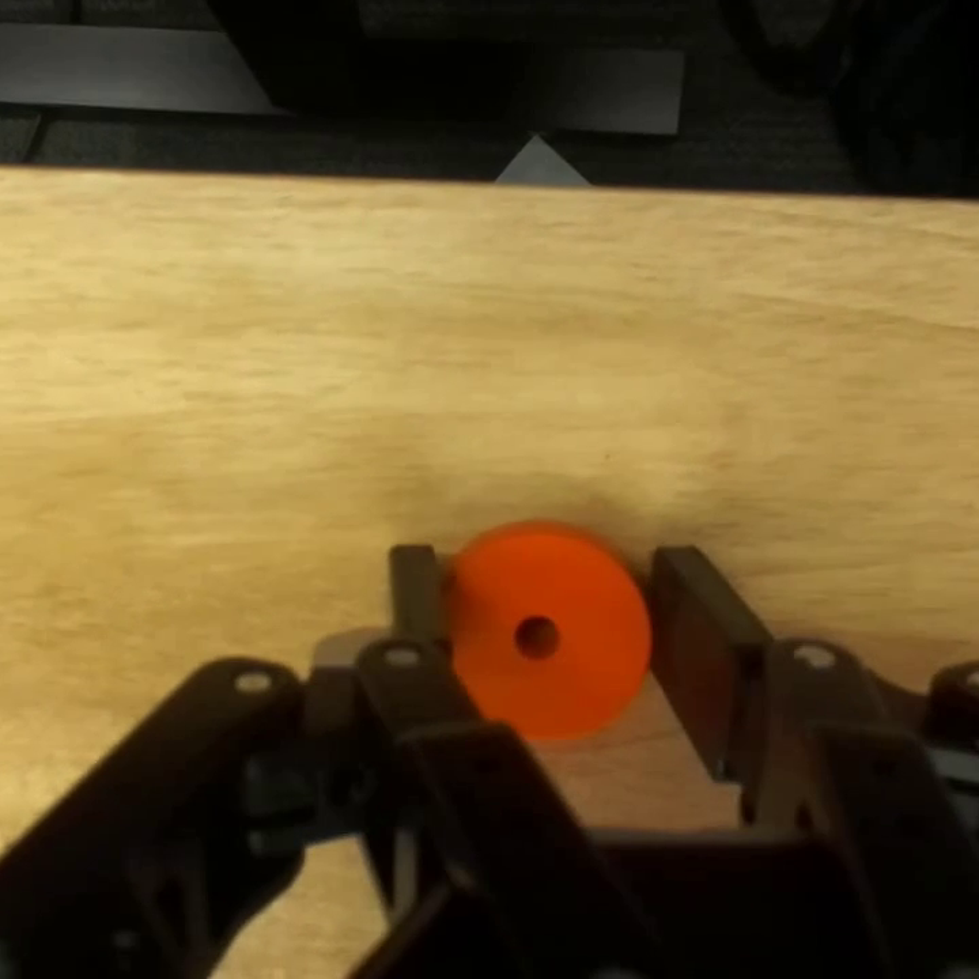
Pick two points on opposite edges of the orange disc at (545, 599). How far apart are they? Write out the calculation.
Physical size ~ 3.6 cm
Endpoints: (537, 521), (561, 739)
Size in pixels = sqrt((561 - 537)**2 + (739 - 521)**2) = 219 px
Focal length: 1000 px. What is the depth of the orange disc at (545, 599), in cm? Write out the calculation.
Distance = focal length * physical size / size in pixels = 1000 * 3.6 / 219 = 16.4 cm
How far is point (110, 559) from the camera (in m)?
0.181
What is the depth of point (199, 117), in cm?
90.6
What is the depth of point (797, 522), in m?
0.169
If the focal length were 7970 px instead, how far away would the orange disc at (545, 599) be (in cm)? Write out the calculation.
Distance = focal length * physical size / size in pixels = 7970 * 3.6 / 219 = 131.0 cm
